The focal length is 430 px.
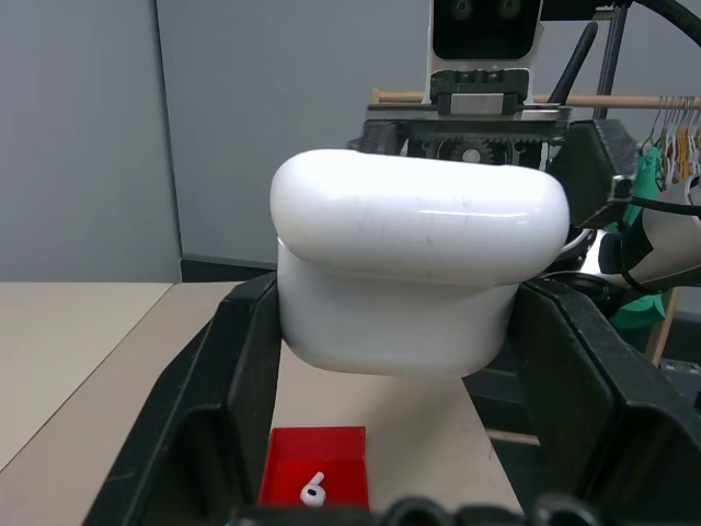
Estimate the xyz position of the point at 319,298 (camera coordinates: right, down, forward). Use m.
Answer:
(-0.006, 0.007, 0.087)

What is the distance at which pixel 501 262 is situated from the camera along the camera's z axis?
0.238ft

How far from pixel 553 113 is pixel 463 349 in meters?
0.099

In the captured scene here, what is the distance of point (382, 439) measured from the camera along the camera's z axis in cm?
35.2

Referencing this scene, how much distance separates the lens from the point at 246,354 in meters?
0.070

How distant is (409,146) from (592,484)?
11.8 cm

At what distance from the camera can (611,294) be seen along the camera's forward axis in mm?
340

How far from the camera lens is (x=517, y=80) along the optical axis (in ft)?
0.507

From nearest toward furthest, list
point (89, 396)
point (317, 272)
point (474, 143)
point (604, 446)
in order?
1. point (604, 446)
2. point (317, 272)
3. point (474, 143)
4. point (89, 396)

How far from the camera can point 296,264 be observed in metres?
0.086

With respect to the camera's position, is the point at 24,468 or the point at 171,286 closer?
the point at 24,468

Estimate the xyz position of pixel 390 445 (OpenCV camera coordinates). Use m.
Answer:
(0.031, 0.146, 0.347)

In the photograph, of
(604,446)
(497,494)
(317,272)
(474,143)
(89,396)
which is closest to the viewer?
(604,446)

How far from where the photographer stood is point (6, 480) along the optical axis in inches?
12.75

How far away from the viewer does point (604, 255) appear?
1.098 ft

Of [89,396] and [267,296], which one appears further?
[89,396]

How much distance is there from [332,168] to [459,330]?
0.134 feet

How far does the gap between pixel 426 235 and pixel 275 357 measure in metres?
0.045

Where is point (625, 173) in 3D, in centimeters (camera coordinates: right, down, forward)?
(5.9, -2.0, 9.2)

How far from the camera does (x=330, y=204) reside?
0.234 ft

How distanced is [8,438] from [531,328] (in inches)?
17.74
